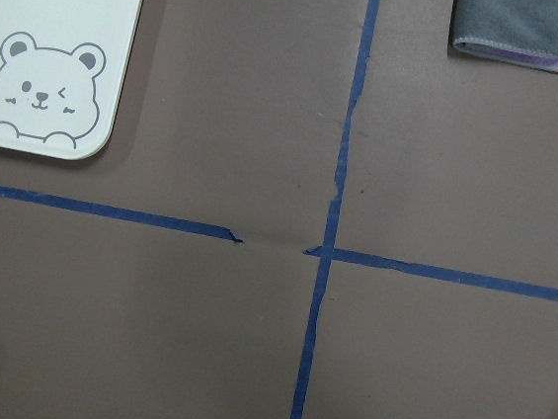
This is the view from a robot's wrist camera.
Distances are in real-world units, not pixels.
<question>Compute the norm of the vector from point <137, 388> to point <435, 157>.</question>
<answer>32.1 cm</answer>
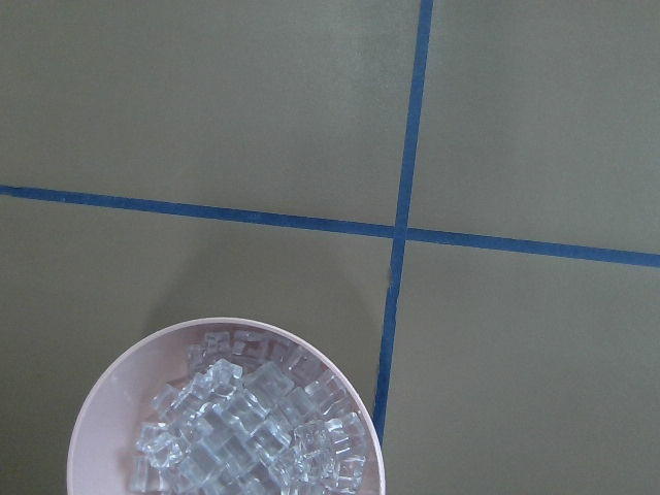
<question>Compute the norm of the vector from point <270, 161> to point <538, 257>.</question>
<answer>23.0 cm</answer>
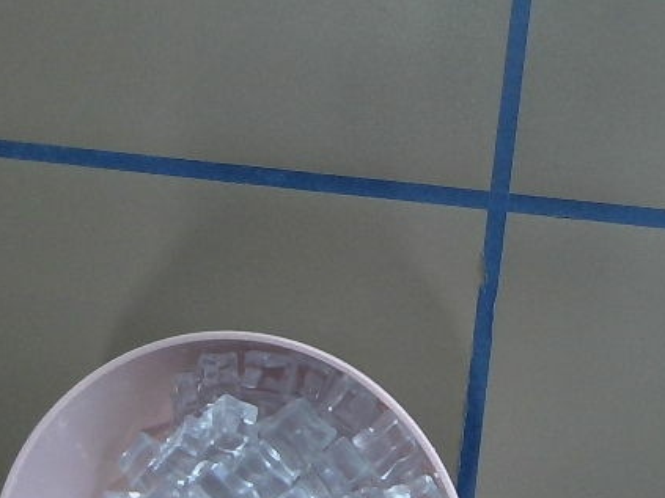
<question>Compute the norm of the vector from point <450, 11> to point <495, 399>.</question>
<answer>20.9 cm</answer>
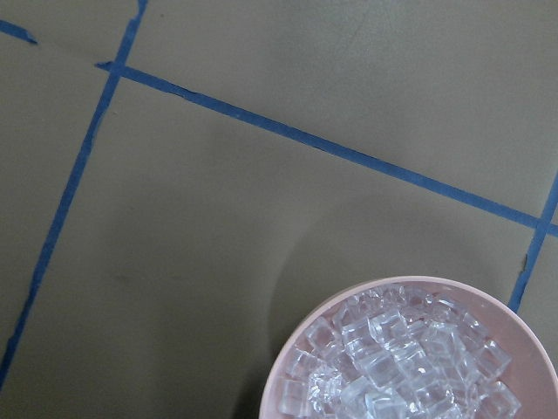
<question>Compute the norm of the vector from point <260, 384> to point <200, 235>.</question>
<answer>14.2 cm</answer>
